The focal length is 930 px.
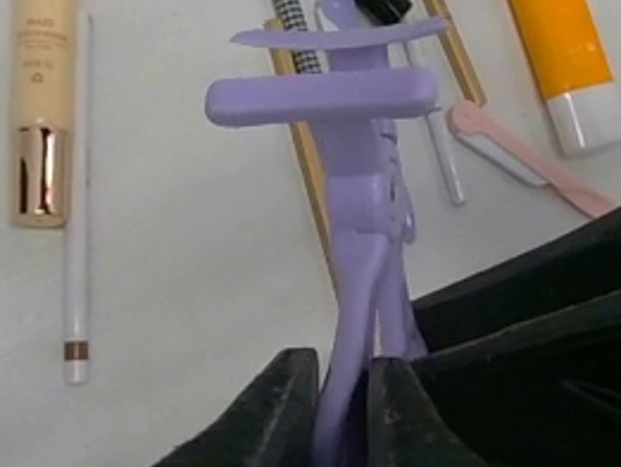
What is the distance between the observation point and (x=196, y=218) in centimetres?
33.4

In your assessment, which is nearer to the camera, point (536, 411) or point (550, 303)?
point (536, 411)

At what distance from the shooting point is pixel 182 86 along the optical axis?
0.342 m

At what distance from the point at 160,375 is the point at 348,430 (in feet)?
0.641

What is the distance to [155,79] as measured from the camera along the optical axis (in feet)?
1.109

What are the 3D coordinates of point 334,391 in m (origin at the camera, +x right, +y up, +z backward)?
(0.003, -0.022, -0.132)

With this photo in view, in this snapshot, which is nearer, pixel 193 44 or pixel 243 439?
pixel 243 439

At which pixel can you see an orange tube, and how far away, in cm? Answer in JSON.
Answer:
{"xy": [548, 15], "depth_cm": 40.6}

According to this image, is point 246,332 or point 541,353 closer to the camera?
point 541,353

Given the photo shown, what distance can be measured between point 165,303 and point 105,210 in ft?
0.122

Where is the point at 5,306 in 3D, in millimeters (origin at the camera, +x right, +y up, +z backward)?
(-96, -23, -301)

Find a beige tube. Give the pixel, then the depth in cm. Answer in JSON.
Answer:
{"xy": [48, 15], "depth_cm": 31.0}

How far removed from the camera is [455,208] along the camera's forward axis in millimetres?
382

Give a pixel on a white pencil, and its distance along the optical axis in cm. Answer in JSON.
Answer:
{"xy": [79, 196], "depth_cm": 31.4}

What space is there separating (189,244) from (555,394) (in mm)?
192

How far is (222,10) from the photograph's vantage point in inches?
13.97

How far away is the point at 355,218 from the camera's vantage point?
147 millimetres

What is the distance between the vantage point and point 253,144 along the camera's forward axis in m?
0.349

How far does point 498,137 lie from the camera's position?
15.48 inches

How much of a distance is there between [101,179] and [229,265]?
0.053m
